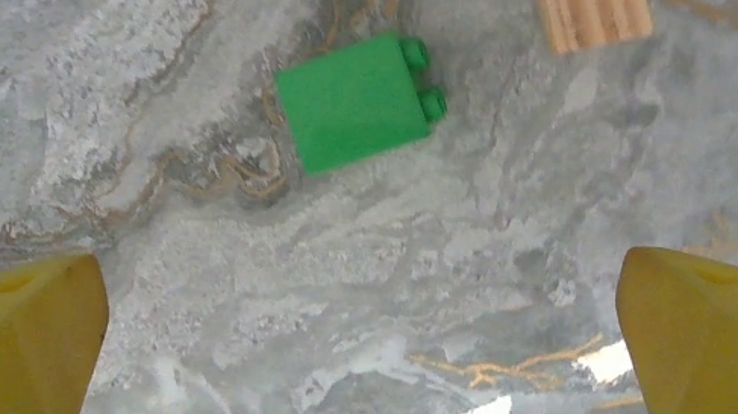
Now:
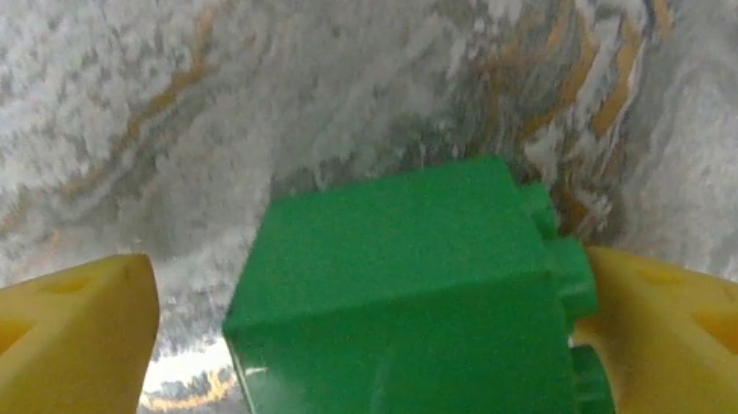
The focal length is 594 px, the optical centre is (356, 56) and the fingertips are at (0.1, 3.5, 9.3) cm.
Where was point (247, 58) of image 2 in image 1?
[230, 3]
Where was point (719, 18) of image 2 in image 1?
out of view
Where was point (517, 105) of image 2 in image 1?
[348, 9]
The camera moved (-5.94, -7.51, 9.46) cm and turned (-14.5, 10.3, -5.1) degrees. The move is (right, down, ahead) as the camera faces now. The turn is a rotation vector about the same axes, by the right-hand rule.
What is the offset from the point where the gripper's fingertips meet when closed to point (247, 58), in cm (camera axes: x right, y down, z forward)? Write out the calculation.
Same point in image 1: (230, 3)
Lens distortion: small
Corrected for the turn = (230, 3) rotated by (14.5, -10.3, 5.1) degrees = (114, -182)
Shift in y = -182 - 58 = -240 px
Pixels from centre = -182 - 56 = -238 px
Depth = (focal length * move down - pixels from centre * move ahead) / shift = (594 * (-7.51) - (-238) * 9.46) / (-240) = (-4460.94 - (-2251.48)) / (-240) = -2209.46 / (-240) = 9.2 cm
Right of the camera = (x - centre x) * depth / focal length = (247 - 356) * 9.2 / 594 = -1.7 cm
Down from the camera = (y - centre y) * depth / focal length = (58 - 56) * 9.2 / 594 = 0.0 cm
From the fingertips = (right, down, depth) - fingertips = (-1.7, 0.0, 9.2) - (0.1, 3.5, 9.3) = (-1.8, -3.5, -0.1) cm
Between the fingers? no
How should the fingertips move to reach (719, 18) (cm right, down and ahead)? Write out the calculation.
Same point in image 1: out of view, so can't triangulate
Depth by eye ≈ 8.8 cm
Right of the camera = (x - centre x) * depth / focal length = (719 - 356) * 8.8 / 594 = 5.4 cm
Down from the camera = (y - centre y) * depth / focal length = (18 - 56) * 8.8 / 594 = -0.6 cm
From the fingertips = (right, down, depth) - fingertips = (5.4, -0.6, 8.8) - (0.1, 3.5, 9.3) = (5.3, -4.1, -0.5) cm
Between the fingers? no
